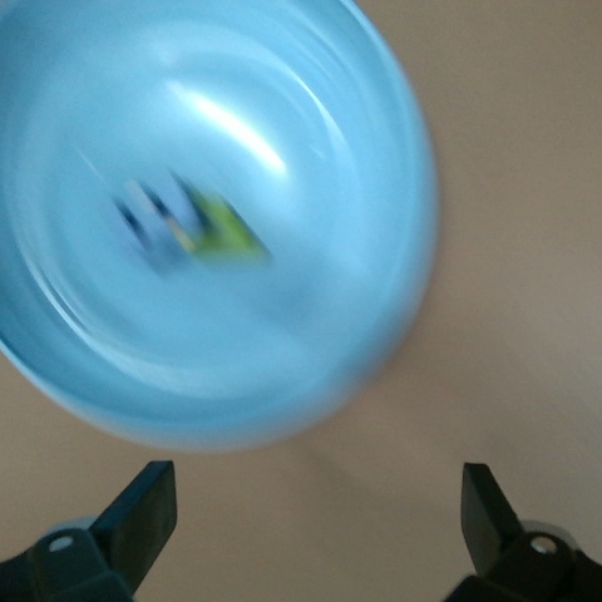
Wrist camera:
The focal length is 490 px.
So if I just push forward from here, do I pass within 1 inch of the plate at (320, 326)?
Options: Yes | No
No
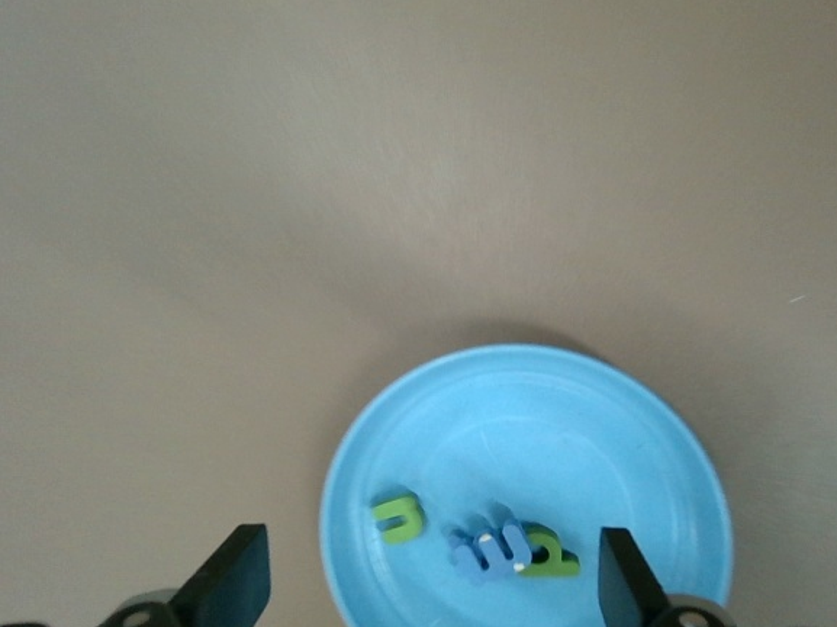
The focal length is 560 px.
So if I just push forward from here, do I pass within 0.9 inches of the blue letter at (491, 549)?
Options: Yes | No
No
